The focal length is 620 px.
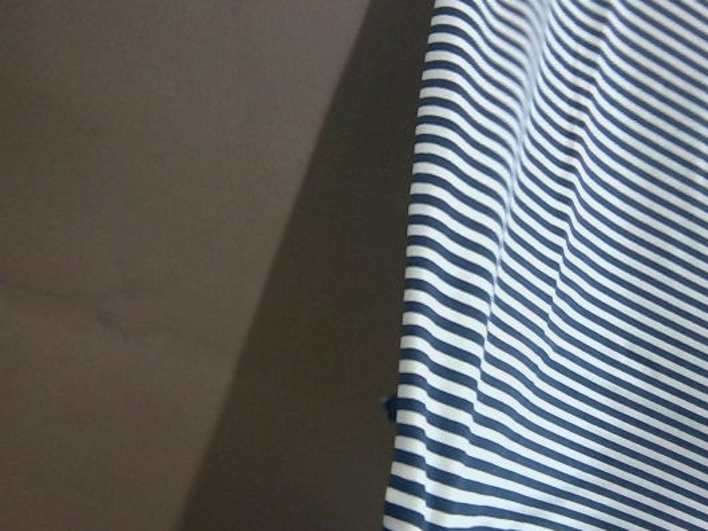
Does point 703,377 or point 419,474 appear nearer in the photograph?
point 419,474

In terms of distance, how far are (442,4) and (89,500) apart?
0.22 meters

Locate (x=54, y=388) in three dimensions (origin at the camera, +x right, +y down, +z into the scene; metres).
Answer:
(-0.108, 0.044, 0.226)

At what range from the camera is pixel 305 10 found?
0.23 metres

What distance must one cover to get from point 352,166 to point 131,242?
86 mm

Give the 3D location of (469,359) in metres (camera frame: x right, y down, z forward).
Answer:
(0.035, 0.028, 0.189)

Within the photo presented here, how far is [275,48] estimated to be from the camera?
232 millimetres

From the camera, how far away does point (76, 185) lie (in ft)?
0.74

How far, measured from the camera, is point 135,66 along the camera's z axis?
225 millimetres

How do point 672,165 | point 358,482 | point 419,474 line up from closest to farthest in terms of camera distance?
point 419,474 → point 358,482 → point 672,165

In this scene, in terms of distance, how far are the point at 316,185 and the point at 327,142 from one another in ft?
0.06

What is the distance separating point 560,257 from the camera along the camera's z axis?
0.25 m

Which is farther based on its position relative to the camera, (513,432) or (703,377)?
(703,377)

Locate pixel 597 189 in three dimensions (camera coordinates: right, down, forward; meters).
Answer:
(0.102, -0.032, 0.260)

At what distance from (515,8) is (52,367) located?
0.22 meters

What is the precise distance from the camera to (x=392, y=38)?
23.7 cm

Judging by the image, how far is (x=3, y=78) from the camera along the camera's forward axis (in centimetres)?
21.9

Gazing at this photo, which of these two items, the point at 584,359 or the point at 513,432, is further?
the point at 584,359

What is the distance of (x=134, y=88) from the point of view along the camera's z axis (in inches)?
8.88

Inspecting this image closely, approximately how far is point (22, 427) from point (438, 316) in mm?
155

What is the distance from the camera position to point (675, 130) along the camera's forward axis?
27.3 cm

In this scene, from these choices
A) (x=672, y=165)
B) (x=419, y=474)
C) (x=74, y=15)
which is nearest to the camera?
(x=419, y=474)

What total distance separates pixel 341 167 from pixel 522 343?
0.10 m
